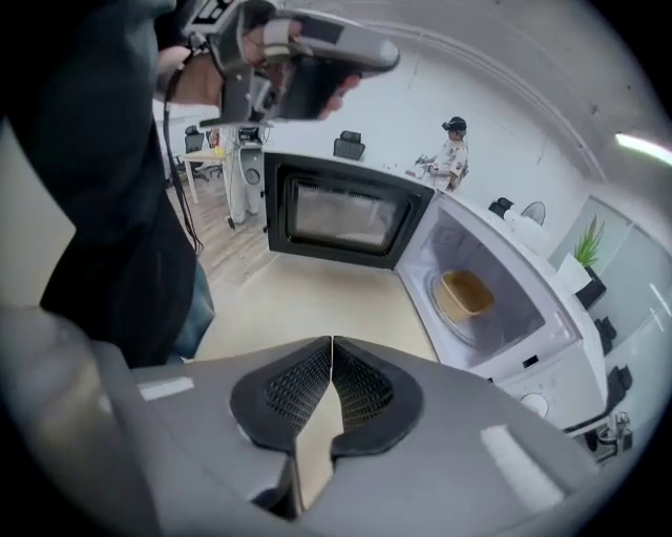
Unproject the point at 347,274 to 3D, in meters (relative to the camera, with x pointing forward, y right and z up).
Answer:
(0.406, 0.026, -0.023)

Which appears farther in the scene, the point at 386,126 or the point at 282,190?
the point at 386,126

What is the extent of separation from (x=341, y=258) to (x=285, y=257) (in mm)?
152

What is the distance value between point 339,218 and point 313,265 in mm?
138

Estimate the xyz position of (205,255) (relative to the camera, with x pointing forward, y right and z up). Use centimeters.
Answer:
(140.3, -140.5, 10.6)

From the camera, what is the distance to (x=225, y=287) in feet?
3.988

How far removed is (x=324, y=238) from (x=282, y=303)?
18.5 centimetres

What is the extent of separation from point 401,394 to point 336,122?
324.6cm

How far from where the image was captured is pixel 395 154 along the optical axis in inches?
87.49

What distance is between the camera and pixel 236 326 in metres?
0.258

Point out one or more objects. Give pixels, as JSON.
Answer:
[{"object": "food container", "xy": [465, 295]}]

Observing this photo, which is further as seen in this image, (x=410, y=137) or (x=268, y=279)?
(x=410, y=137)

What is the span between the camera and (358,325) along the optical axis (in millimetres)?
310

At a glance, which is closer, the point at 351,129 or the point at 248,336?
the point at 248,336

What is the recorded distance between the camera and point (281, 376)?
0.062m

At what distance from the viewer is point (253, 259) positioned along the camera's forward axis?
4.894 ft

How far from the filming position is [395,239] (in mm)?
372

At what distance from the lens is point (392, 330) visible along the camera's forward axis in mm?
309
